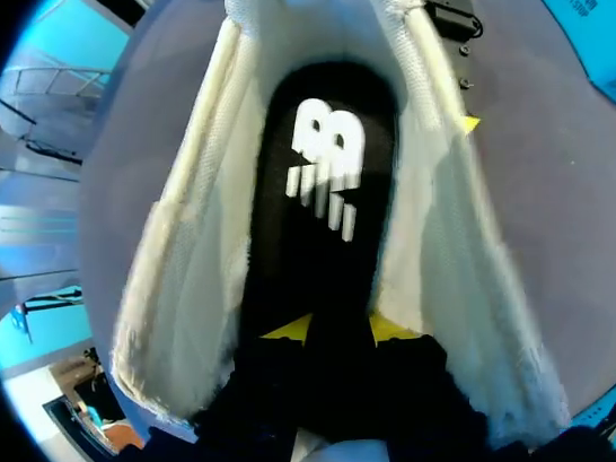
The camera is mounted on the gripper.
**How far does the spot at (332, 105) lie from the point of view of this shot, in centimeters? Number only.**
9.3

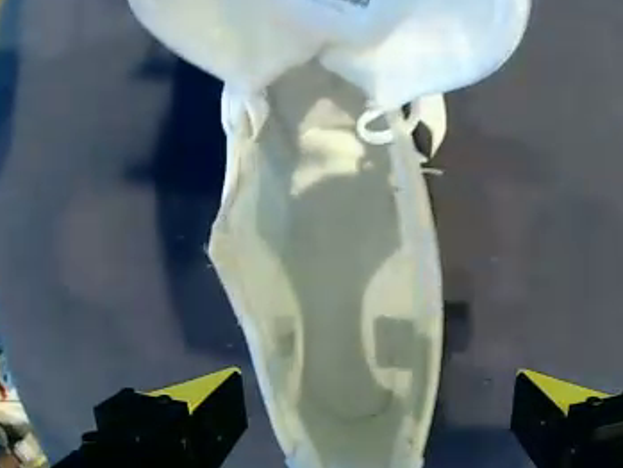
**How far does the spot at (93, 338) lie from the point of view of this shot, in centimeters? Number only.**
24.5

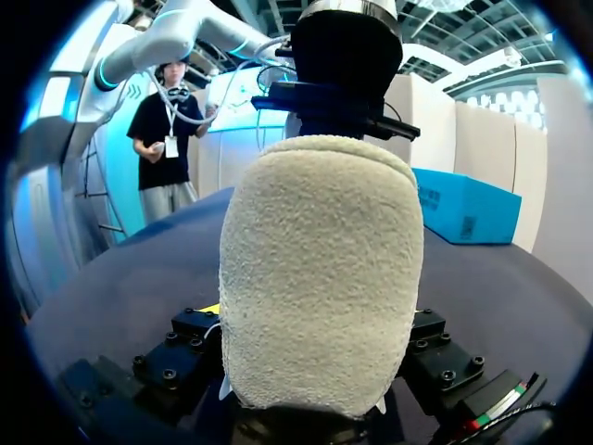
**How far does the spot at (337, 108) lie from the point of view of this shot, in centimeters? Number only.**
11.9

